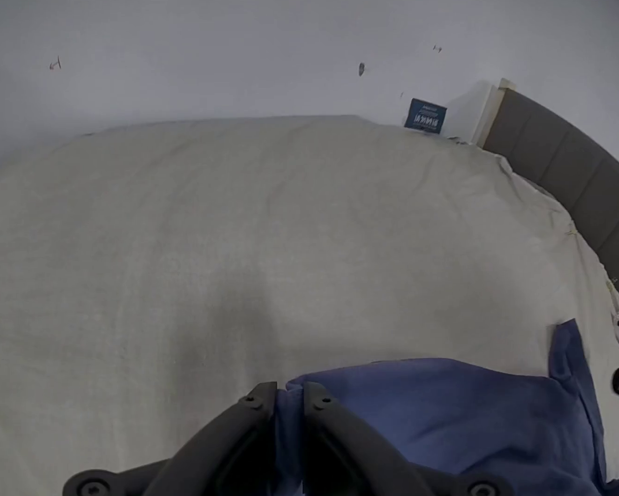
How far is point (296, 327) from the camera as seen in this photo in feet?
0.80

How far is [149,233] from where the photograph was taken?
297 mm

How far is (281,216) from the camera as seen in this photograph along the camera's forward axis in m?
0.36

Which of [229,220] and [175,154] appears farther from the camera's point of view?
[175,154]

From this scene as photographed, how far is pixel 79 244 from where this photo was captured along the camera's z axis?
10.35 inches

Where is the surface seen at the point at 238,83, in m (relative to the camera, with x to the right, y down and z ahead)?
(-0.203, -0.504, 0.686)

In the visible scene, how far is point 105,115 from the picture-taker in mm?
609

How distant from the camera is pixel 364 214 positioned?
15.62 inches

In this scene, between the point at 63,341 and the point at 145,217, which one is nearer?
the point at 63,341

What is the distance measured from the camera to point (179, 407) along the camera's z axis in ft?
0.56

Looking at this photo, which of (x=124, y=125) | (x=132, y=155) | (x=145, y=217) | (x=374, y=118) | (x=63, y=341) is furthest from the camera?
(x=374, y=118)

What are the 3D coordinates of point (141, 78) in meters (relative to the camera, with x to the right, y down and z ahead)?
(-0.485, -0.524, 0.579)

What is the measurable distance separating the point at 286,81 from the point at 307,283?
709 millimetres

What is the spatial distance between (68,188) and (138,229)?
0.25 metres

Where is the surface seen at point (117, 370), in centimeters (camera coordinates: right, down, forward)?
(-17.1, 10.7, 17.6)

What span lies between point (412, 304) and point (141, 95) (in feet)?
2.90

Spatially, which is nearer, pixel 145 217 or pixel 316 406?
pixel 316 406

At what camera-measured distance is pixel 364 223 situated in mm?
381

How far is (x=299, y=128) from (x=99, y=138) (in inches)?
21.65

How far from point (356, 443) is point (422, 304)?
10.28 inches

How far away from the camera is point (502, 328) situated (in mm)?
285

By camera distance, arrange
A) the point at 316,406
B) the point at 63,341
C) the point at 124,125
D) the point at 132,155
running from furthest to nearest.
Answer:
the point at 124,125 > the point at 132,155 > the point at 63,341 > the point at 316,406

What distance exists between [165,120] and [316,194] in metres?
0.62
